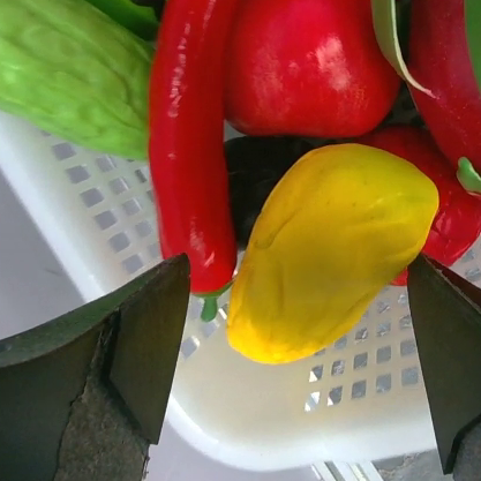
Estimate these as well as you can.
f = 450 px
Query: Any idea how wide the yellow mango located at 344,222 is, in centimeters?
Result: Roughly 4.5 cm.
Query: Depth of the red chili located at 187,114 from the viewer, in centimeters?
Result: Roughly 14.7 cm.
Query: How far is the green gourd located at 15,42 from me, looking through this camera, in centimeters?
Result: Roughly 12.9 cm.
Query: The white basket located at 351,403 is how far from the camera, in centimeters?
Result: Roughly 16.6 cm.
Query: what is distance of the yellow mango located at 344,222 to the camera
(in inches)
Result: Roughly 5.0 in.
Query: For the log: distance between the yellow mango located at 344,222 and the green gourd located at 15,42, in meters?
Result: Roughly 0.108 m.
